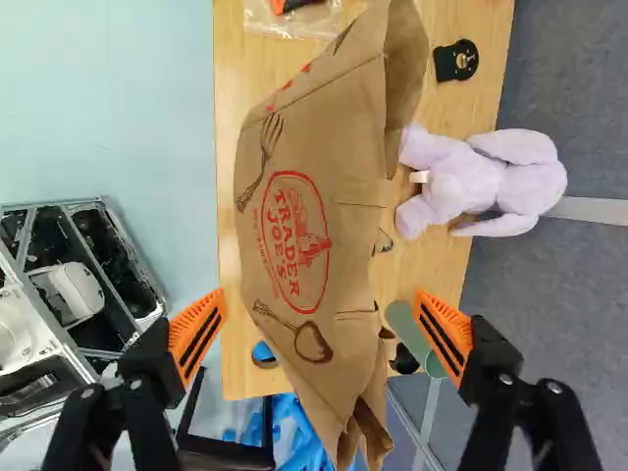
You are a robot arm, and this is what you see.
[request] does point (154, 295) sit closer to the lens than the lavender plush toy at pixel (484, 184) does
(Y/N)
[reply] N
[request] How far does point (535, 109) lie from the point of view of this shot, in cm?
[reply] about 48.5 centimeters
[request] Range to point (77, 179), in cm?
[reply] about 92.4 centimeters
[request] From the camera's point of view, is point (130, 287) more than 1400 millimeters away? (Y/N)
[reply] N
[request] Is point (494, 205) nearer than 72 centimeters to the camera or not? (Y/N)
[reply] Y
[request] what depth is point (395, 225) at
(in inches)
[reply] about 20.9 inches
